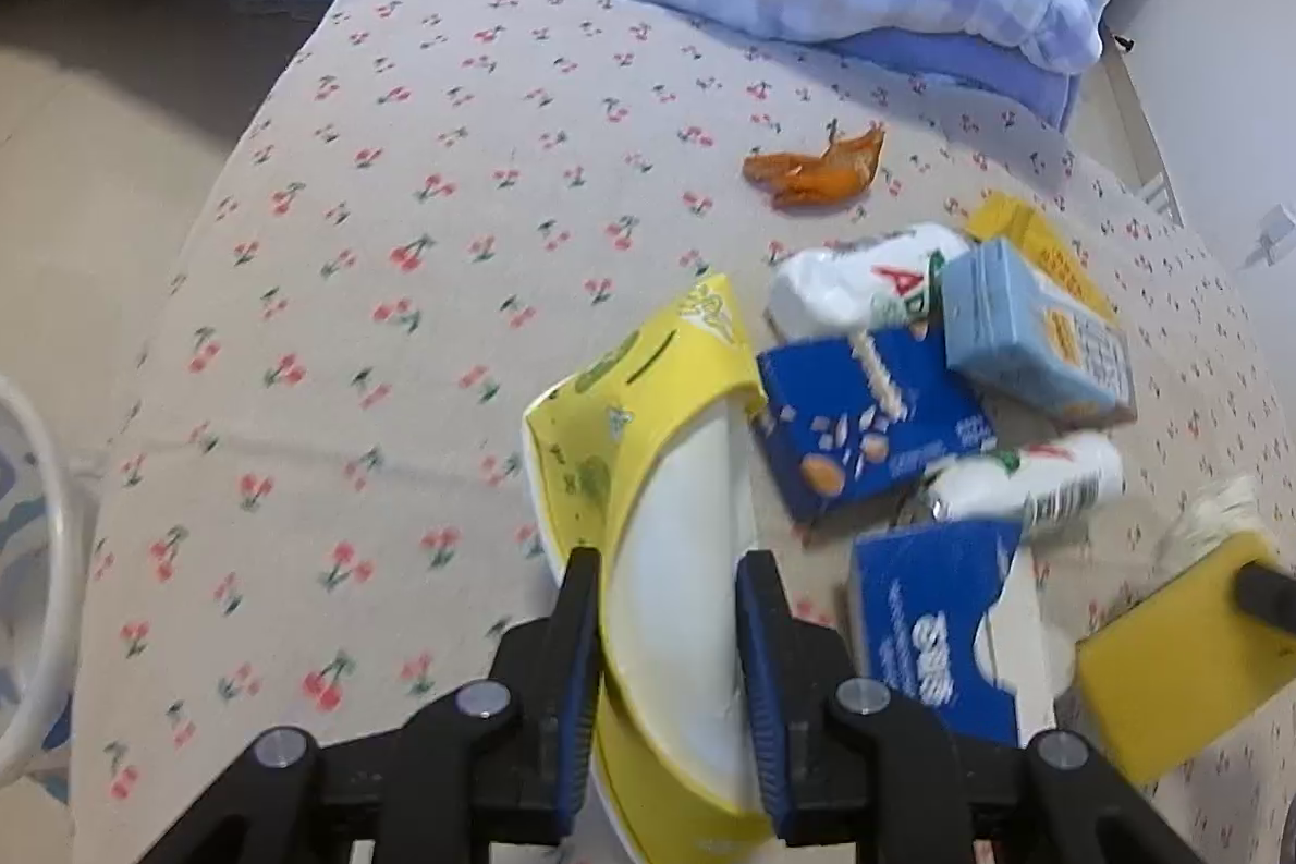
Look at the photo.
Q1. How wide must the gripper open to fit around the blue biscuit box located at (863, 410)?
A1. Approx. 0.058 metres.

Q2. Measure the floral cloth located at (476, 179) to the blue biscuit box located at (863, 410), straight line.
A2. Approx. 0.182 metres.

